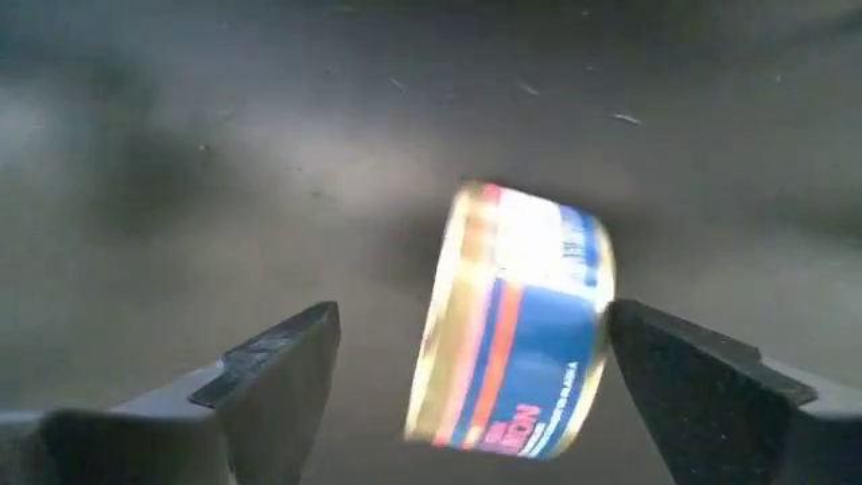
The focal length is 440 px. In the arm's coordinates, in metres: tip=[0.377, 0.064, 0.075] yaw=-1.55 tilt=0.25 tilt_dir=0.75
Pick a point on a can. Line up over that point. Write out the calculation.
Can: at (519, 330)
Spot straight below the gripper: (479, 317)
Error right in the picture ≈ 0.009 m
Error up in the picture ≈ -0.001 m
Picture right, in the arm's axes = (cos(yaw), sin(yaw)) = (cos(-1.55), sin(-1.55)) = (0.021, -1.000)
Picture up, in the arm's axes = (-sin(yaw), cos(yaw)) = (1.000, 0.021)
Move = error right × picture right + error up × picture up = 0.009 × (0.021, -1.000) + (-0.001) × (1.000, 0.021) = (-0.001, -0.009) m
Target = tip + move = (0.377, 0.064) + (-0.001, -0.009) = (0.376, 0.055) m
Length of the move = √((-0.001)² + (-0.009)²) = 0.009 m
Already lined up (within 0.02 m)? 0.009 < 0.02, so yes
